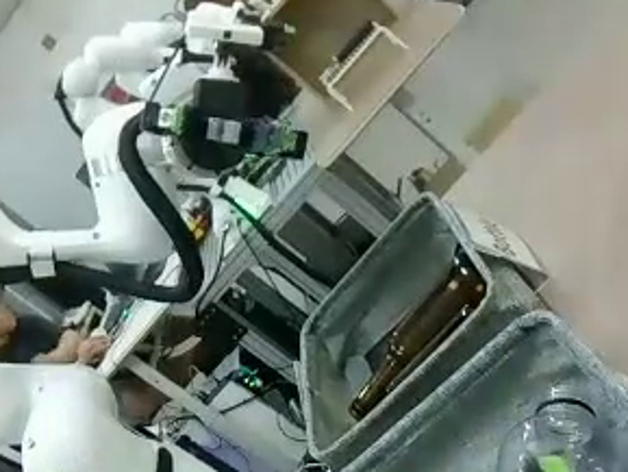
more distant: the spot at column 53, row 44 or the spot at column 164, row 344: spot at column 53, row 44
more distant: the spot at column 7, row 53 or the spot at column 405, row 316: spot at column 7, row 53
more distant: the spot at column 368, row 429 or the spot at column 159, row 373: spot at column 159, row 373
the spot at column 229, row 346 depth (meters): 2.43
